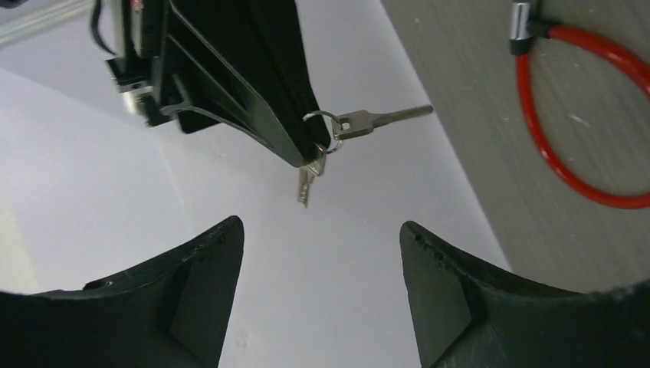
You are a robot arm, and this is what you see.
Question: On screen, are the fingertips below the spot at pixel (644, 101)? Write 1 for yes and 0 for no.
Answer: 1

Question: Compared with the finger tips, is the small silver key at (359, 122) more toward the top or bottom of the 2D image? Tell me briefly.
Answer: The small silver key at (359, 122) is nearer the top of the 2D image than the finger tips.

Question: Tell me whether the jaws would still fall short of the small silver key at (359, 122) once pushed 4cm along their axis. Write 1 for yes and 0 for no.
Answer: 0

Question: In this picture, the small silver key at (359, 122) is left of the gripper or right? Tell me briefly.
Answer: Right!

